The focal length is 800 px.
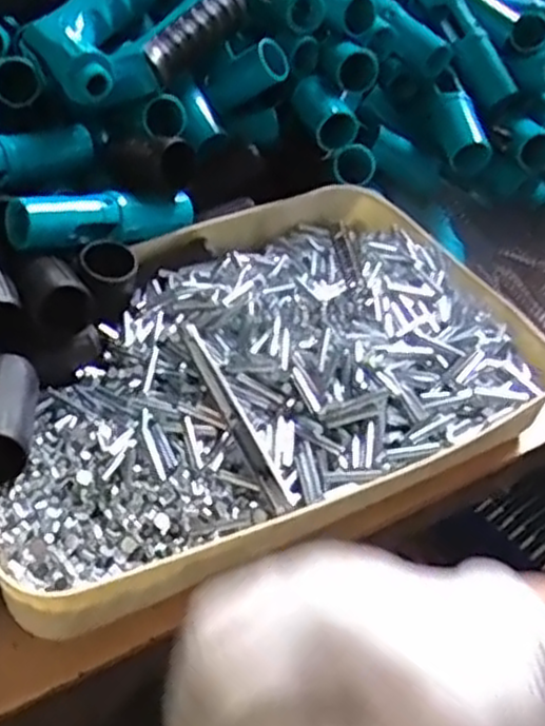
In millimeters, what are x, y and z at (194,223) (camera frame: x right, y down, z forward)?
(-51, -91, 519)

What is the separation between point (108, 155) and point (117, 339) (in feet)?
0.44

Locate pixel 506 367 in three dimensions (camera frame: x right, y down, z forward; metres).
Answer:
(0.131, 0.002, 0.456)

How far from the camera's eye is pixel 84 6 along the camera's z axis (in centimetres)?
51.6

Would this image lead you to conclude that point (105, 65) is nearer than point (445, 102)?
Yes

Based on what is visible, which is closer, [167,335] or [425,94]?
[167,335]

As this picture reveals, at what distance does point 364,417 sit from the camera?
0.41 meters

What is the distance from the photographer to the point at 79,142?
503 mm

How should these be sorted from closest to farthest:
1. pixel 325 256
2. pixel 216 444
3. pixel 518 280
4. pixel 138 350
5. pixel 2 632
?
pixel 2 632 < pixel 216 444 < pixel 138 350 < pixel 325 256 < pixel 518 280

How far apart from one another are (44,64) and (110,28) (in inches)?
2.21

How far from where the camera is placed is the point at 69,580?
0.34 m

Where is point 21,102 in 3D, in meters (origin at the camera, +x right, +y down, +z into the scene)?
(-0.158, -0.164, 0.493)

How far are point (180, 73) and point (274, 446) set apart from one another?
27.1 centimetres

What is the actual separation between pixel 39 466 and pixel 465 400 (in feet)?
0.73

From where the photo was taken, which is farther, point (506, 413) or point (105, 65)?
point (105, 65)

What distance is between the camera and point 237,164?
552 mm

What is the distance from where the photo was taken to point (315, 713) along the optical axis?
243 millimetres

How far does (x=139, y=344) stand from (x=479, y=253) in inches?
11.34

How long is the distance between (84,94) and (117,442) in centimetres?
22.5

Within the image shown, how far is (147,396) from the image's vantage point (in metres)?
0.42

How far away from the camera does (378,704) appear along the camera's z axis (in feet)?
0.80

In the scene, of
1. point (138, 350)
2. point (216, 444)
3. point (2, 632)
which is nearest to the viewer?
point (2, 632)

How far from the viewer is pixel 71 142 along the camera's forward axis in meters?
0.50
